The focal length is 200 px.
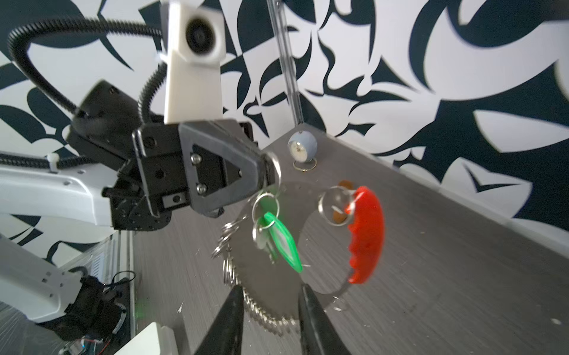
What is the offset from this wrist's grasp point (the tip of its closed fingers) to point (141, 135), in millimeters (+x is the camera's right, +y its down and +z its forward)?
(-85, -78, 38)

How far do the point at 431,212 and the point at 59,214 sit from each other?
61.7 cm

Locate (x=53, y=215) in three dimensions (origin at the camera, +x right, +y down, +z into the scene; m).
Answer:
(-0.247, 0.038, 0.224)

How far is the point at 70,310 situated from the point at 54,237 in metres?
0.402

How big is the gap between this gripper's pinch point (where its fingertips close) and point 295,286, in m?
0.046

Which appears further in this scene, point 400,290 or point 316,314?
point 400,290

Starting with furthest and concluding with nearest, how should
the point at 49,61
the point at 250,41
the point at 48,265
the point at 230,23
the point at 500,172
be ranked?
the point at 250,41, the point at 230,23, the point at 49,61, the point at 500,172, the point at 48,265

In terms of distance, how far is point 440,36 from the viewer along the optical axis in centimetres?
34.6

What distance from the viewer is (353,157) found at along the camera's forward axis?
0.599 m

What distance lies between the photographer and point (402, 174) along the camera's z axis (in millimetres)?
507

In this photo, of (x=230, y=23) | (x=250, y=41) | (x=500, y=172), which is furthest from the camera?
(x=250, y=41)

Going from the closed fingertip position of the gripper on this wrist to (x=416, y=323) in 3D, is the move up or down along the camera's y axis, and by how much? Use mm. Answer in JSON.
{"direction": "down", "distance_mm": 165}

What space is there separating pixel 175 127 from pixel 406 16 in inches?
18.50

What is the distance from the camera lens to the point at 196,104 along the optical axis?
15.5 cm

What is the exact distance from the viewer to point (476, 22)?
30.5 cm

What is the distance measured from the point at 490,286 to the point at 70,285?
28.17 inches

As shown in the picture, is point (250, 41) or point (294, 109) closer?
point (250, 41)

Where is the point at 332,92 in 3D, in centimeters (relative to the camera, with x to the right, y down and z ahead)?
(19.0, -25.8, 62.7)

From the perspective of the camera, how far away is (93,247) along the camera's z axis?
667mm

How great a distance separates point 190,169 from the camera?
13.9cm

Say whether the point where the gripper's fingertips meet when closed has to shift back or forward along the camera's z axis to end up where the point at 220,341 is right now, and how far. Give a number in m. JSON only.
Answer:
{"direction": "back", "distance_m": 0.033}

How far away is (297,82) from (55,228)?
900 millimetres

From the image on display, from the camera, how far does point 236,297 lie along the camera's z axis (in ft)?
0.272

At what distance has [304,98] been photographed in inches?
30.10

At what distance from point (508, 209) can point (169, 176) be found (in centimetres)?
58.8

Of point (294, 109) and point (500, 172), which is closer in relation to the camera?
point (500, 172)

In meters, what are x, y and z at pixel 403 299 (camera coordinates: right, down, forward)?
(0.226, 0.193, 0.341)
